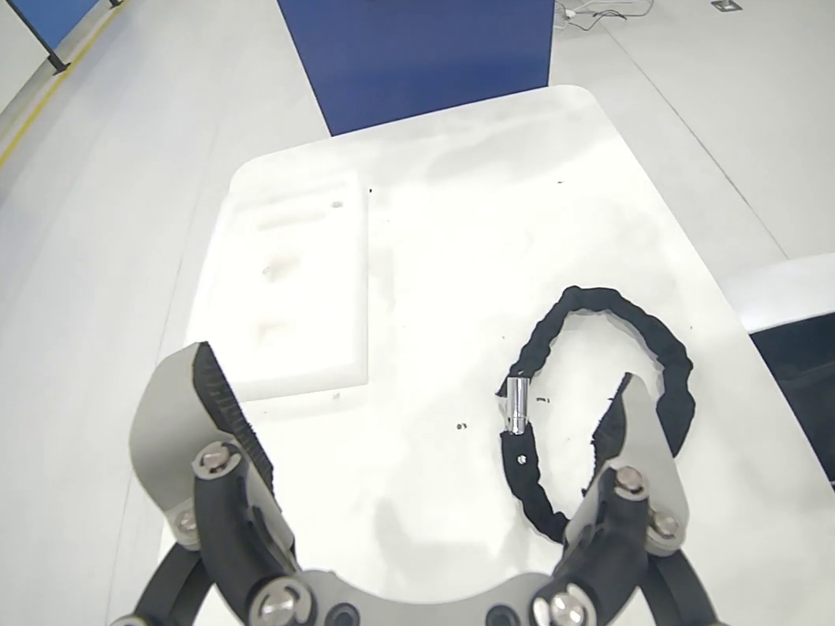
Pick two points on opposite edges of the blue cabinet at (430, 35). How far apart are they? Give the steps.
Physical size ≈ 40.7 cm
Edges: (290, 35), (551, 35)
Size in the image = 551 − 290 = 261 px
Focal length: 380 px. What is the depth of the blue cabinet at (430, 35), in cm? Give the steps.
Depth = focal length × physical size ÷ size in the image = 380 × 40.7 ÷ 261 = 59.3 cm
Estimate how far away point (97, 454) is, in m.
1.15
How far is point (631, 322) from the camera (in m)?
0.36
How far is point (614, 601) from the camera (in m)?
0.07
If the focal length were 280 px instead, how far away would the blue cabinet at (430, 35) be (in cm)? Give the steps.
Depth = focal length × physical size ÷ size in the image = 280 × 40.7 ÷ 261 = 43.7 cm
